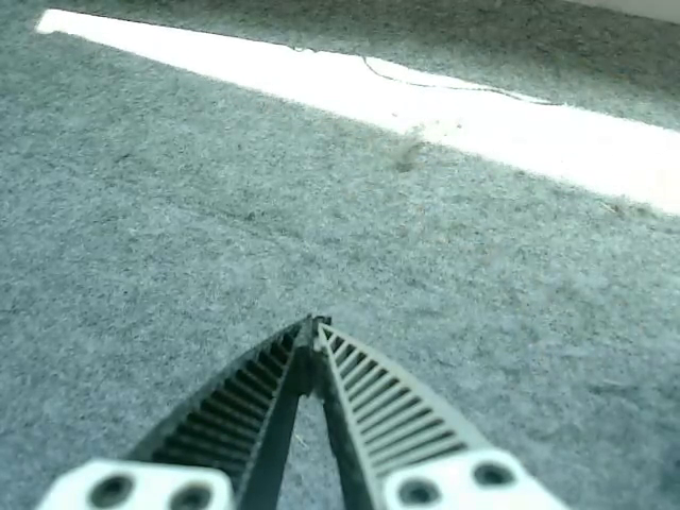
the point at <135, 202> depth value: 26.1 cm
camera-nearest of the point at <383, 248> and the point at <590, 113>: the point at <383, 248>
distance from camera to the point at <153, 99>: 30.8 cm
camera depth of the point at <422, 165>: 28.0 cm
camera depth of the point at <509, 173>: 27.7 cm
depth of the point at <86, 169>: 27.4 cm
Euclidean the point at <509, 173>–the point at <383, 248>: 9.2 cm
